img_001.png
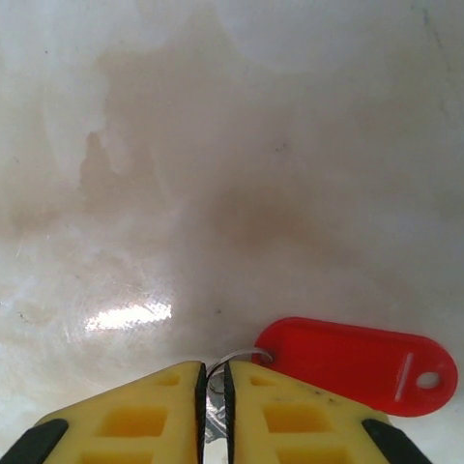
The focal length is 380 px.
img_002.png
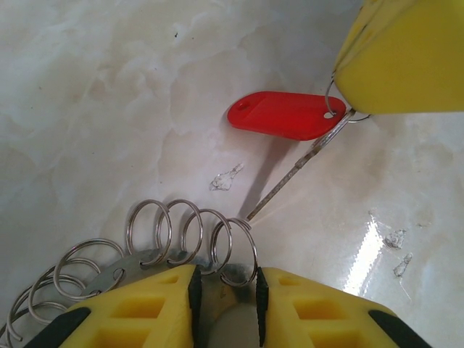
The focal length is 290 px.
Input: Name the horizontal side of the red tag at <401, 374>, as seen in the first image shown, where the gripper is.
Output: left
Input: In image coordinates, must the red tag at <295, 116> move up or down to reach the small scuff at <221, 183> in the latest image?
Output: down
